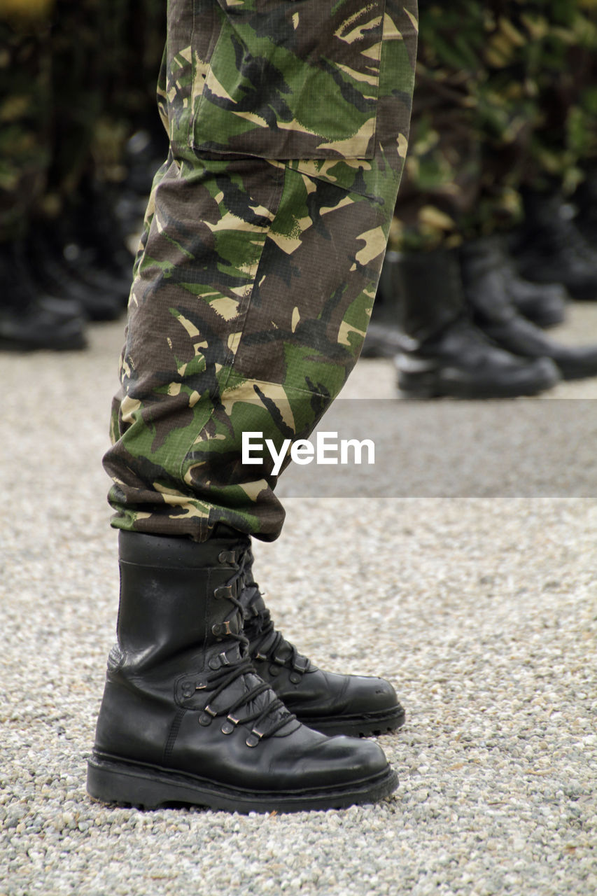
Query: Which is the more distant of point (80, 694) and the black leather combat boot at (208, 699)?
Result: The more distant is point (80, 694).
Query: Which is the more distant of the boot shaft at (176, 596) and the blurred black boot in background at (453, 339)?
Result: The more distant is the blurred black boot in background.
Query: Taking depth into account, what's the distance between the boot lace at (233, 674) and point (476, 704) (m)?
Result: About 0.324 m.
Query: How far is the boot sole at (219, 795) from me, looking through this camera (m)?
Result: 1.452 m from the camera.
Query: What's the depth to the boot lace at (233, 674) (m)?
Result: 1.466 m from the camera.
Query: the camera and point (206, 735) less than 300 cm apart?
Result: yes
